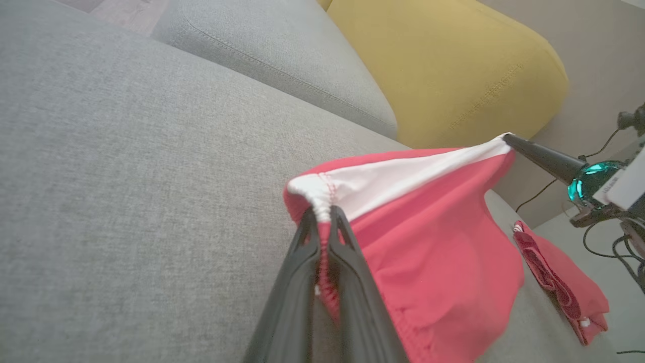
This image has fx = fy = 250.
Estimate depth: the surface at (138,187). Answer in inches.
4.9
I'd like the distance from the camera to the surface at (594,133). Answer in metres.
0.591
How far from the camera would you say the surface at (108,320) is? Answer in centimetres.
8.7
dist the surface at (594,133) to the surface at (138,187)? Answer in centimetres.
93.0
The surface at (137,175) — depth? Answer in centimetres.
12.7
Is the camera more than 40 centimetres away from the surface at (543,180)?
yes
